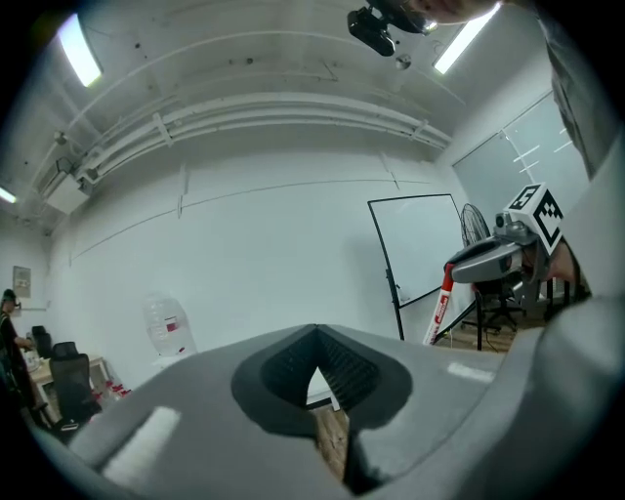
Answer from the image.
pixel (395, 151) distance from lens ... 190.8 cm
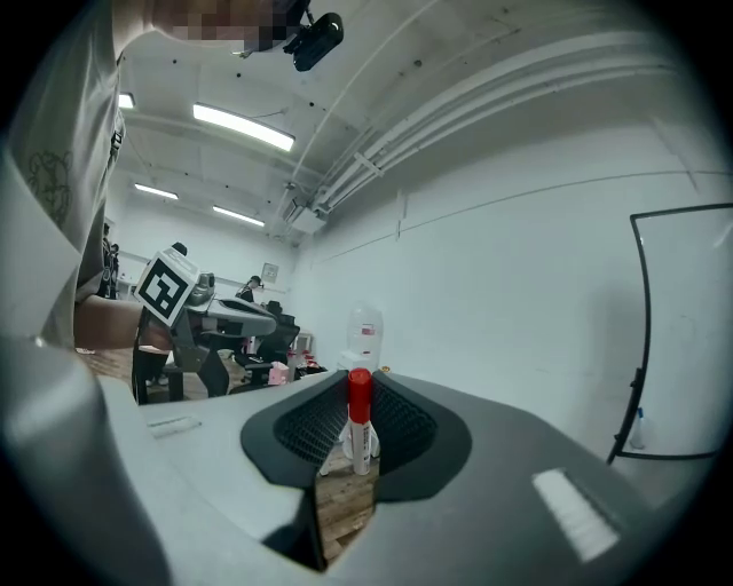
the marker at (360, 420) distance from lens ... 11.2 cm
